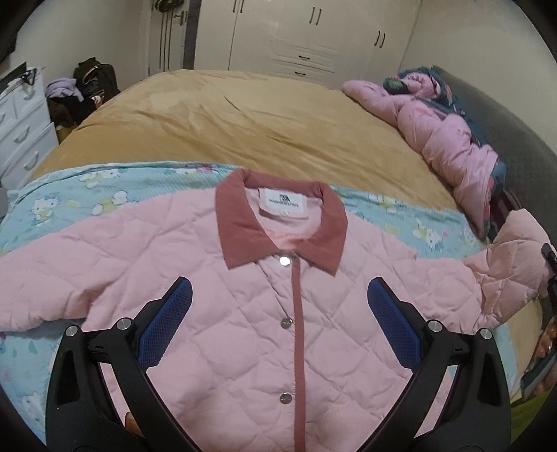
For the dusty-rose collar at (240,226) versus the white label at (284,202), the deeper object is the white label.
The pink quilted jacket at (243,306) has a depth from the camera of 25.4 cm.
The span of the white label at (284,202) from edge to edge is 7.6 cm.
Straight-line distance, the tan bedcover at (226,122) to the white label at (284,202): 38.9 cm.
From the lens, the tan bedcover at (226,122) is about 59.9 cm away.
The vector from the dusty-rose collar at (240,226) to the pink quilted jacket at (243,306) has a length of 11.8 cm.
